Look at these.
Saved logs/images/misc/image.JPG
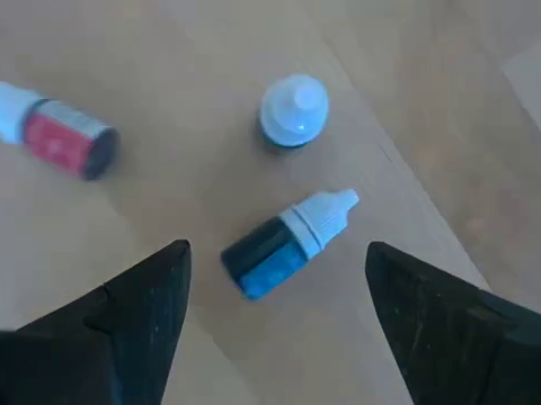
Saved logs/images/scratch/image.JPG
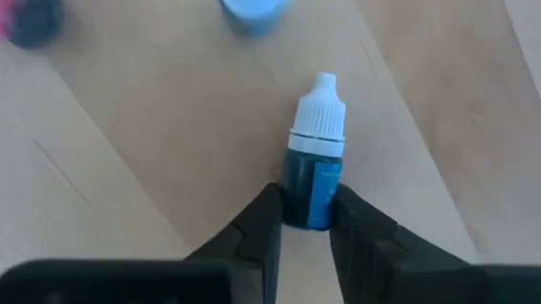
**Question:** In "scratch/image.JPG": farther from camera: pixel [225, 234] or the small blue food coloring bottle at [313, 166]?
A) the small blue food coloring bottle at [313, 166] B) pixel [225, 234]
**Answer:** A)

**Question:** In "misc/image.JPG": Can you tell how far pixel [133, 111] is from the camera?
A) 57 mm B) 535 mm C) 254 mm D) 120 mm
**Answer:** D)

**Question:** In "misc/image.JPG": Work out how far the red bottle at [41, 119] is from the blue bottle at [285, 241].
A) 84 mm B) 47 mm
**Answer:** A)

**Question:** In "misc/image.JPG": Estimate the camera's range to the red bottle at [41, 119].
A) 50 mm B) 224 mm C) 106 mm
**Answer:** C)

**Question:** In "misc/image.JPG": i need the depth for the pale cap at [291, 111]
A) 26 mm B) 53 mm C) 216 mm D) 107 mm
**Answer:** D)

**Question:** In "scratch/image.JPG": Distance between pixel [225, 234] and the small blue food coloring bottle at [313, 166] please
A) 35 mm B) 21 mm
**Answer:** A)

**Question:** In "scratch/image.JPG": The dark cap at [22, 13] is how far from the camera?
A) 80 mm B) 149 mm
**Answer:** A)

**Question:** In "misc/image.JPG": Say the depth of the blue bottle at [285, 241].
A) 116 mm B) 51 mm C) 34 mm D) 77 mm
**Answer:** A)

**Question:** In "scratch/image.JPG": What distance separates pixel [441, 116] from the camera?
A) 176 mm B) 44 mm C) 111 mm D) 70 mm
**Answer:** C)

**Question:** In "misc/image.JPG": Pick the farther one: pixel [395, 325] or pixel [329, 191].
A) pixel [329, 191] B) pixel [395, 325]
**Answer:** A)

